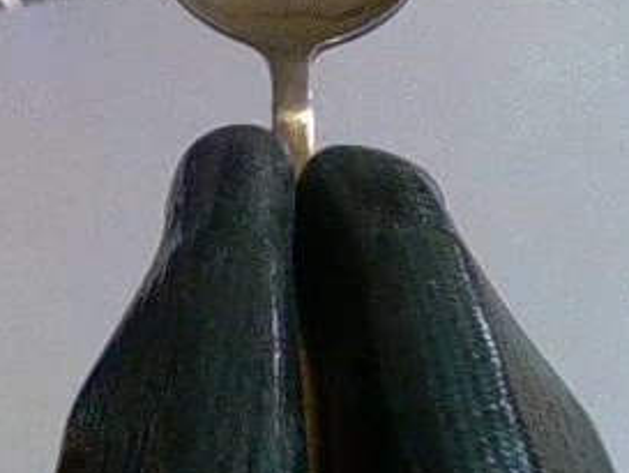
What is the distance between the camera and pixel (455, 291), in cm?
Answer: I'd say 7.2 cm.
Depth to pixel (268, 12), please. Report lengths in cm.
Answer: Close to 12.8 cm.
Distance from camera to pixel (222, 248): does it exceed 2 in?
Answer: Yes
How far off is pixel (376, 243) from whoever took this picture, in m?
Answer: It's about 0.078 m away.
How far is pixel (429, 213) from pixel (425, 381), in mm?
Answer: 20 mm or so.
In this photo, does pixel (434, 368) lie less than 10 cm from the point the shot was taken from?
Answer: Yes
